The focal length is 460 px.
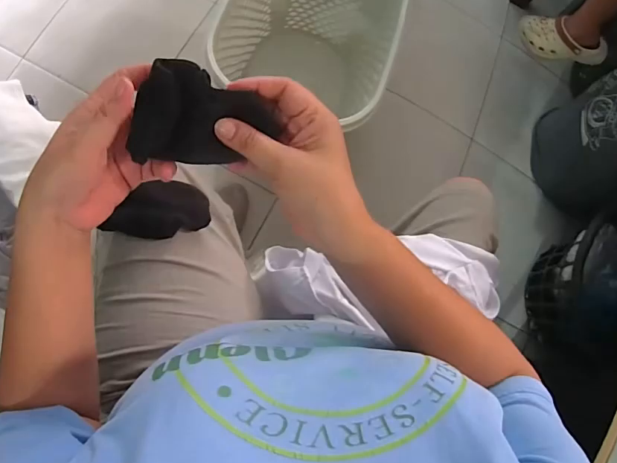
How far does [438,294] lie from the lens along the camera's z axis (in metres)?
0.34

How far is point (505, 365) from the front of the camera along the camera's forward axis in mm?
355

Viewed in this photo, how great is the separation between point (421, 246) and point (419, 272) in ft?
0.71

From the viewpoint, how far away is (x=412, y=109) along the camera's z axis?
120.4 centimetres

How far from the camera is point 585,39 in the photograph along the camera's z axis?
90.9cm

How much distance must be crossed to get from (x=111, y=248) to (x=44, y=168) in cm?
24.6

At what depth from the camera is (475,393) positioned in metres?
0.29

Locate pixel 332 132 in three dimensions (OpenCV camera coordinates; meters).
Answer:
(0.018, -0.071, 0.325)

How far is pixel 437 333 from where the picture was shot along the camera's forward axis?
0.34m

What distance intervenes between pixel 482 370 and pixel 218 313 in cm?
28.3

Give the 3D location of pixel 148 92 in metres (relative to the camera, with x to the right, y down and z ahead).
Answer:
(-0.108, -0.094, 0.286)

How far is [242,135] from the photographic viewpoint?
311 mm

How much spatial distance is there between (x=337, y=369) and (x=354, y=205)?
11.3 centimetres

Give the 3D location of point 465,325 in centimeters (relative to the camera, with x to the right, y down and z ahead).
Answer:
(12.5, 7.6, 34.1)

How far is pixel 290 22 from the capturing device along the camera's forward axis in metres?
1.05

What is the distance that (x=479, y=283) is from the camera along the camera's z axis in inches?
21.28
